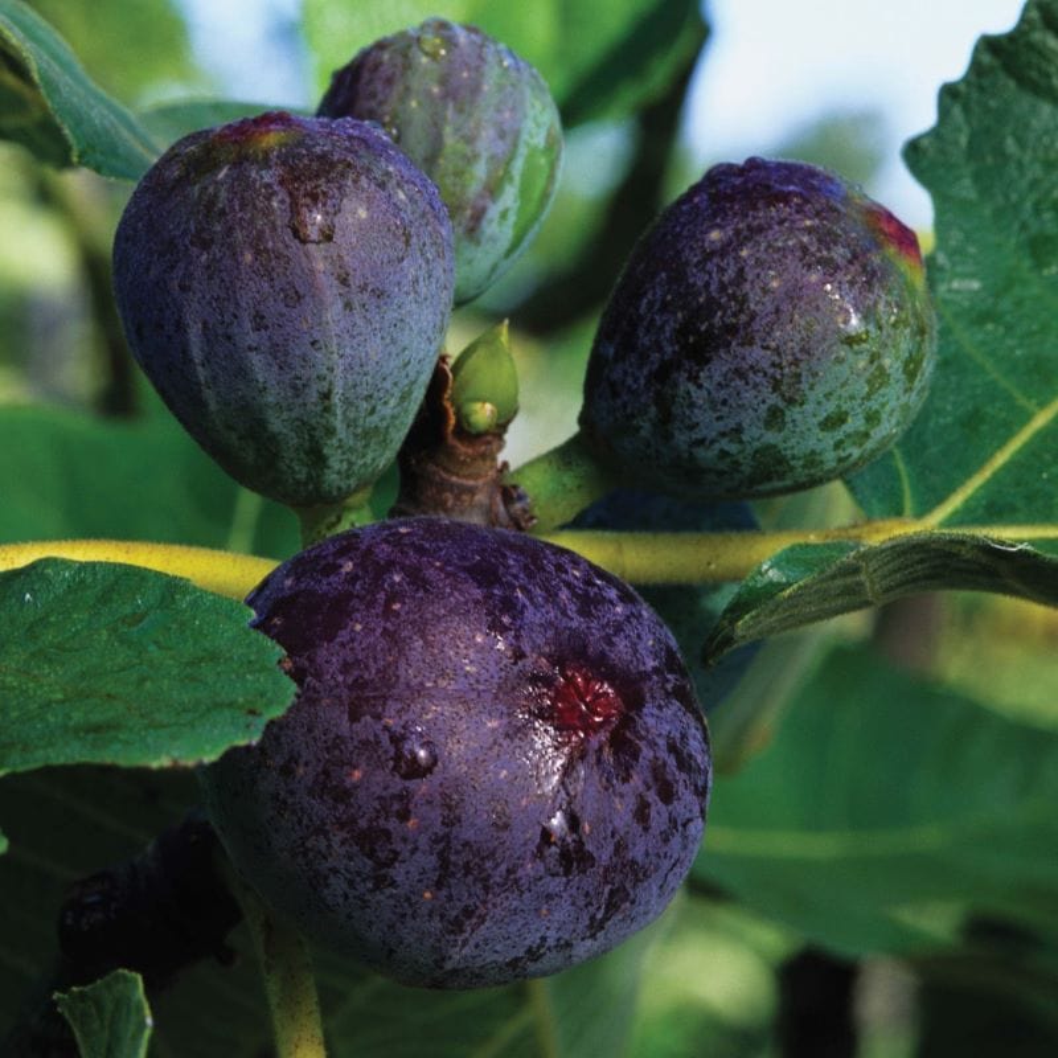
Please report the distance between the lens and the fig at column 464, row 755. Use millimeters. No need to be exact. Use a full sentence. Answer: The fig at column 464, row 755 appears at a camera distance of 238 millimetres.
Which lies at the greater depth: the spot at pixel column 405, row 697 or the spot at pixel column 824, row 370? Use a full sentence. Answer: In terms of distance to the camera, between the spot at pixel column 405, row 697 and the spot at pixel column 824, row 370 the larger belongs to the spot at pixel column 824, row 370.
Estimate the distance that separates the fig at column 464, row 755 and the green-purple fig at column 288, row 298. Use millimeters. No need to be exact. Use a full sentence. Answer: Measured point to point, the fig at column 464, row 755 and the green-purple fig at column 288, row 298 are 55 millimetres apart.
Say whether the green-purple fig at column 288, row 298 is located less than 400 millimetres from the camera that shot this. Yes or no? Answer: yes
what is distance of the spot at pixel column 275, row 791 to the camera
Use millimeters. No need to be exact. Use a full sentence. Answer: From where the picture was taken, the spot at pixel column 275, row 791 is about 242 millimetres away.
Checking: how far is the spot at pixel column 208, row 269 from my camera right now? Use millimeters. No need to be exact. Use a full sentence. Answer: Relative to the camera, the spot at pixel column 208, row 269 sits at a depth of 257 millimetres.
